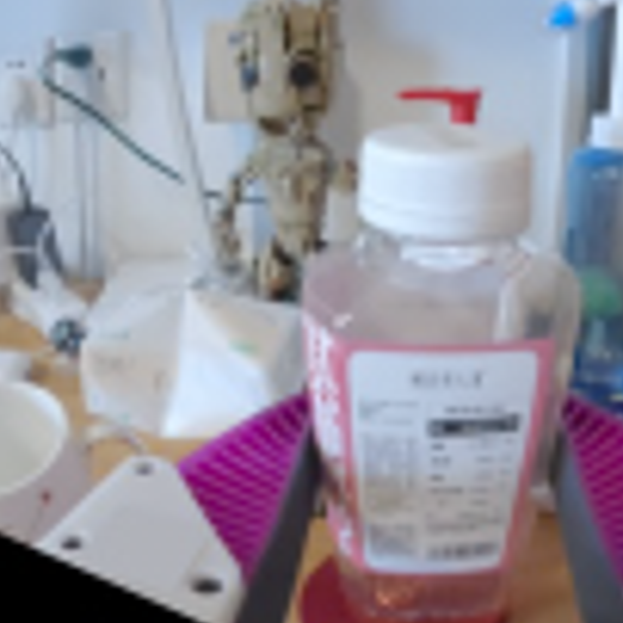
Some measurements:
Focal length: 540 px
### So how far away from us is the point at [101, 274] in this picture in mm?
538 millimetres

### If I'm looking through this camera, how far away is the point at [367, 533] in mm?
137 millimetres

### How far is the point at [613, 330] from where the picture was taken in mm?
307 millimetres

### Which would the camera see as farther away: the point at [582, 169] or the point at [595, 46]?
The point at [595, 46]

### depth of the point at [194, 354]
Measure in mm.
304 millimetres

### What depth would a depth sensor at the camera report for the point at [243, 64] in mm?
298 millimetres

